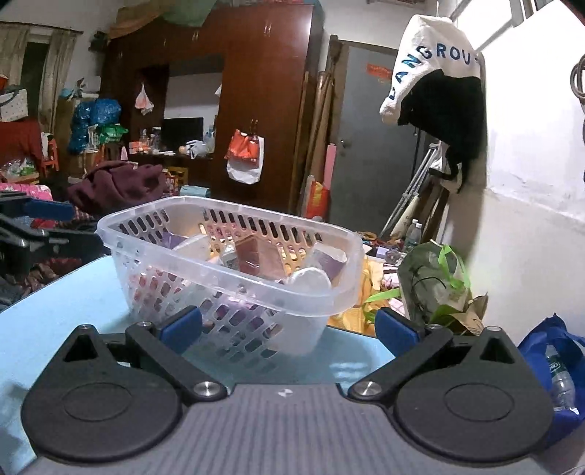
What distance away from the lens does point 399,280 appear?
2.485 feet

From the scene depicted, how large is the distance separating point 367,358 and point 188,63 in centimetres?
303.5

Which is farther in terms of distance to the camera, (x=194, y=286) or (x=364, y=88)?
(x=364, y=88)

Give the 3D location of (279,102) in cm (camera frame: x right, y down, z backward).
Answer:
(-9.3, -120.4, -209.2)

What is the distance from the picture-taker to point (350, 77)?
214.4cm

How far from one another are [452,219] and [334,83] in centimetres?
188.4

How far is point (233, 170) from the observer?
2327mm

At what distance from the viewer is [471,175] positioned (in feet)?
3.303

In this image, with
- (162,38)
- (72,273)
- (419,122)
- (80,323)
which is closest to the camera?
(80,323)

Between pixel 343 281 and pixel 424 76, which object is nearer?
pixel 343 281

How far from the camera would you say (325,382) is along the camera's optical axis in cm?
26.1

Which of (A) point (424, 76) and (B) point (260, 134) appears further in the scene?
(B) point (260, 134)

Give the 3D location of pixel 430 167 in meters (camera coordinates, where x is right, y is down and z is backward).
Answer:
(0.687, -0.376, -1.175)

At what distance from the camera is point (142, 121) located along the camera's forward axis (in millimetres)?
2598

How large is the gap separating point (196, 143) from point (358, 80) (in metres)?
1.682

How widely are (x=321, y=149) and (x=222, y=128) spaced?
950 millimetres

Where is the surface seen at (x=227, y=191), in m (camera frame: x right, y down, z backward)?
(-0.576, -0.491, -2.456)

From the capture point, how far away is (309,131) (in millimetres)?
2386

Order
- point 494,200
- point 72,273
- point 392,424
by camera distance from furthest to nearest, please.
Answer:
point 494,200
point 72,273
point 392,424

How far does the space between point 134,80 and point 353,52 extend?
2387 millimetres

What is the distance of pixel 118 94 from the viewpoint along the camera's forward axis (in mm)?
2413

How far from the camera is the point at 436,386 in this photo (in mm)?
48

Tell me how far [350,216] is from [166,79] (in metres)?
2.760
